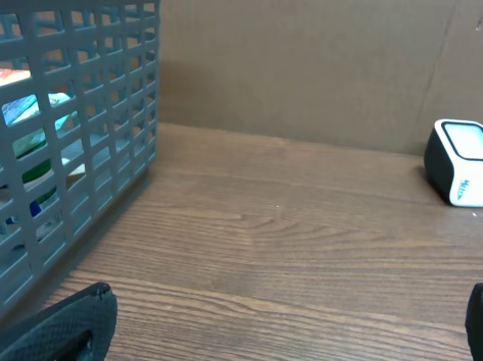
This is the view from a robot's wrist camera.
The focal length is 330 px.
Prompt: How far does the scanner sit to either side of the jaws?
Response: Right: 24.8 centimeters

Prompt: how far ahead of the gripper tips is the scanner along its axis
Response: 34.9 centimeters

